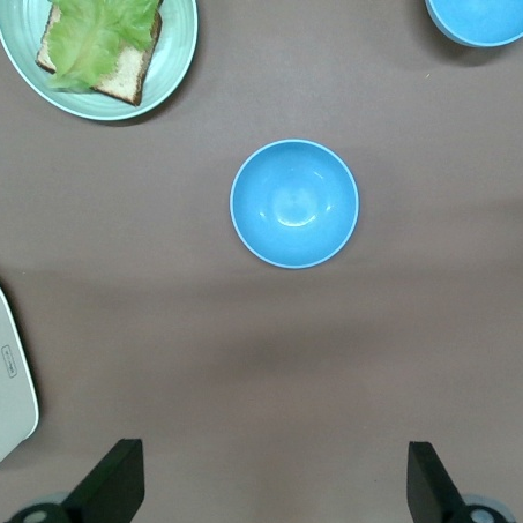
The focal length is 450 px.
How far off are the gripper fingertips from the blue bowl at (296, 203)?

371 millimetres

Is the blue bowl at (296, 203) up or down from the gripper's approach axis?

up

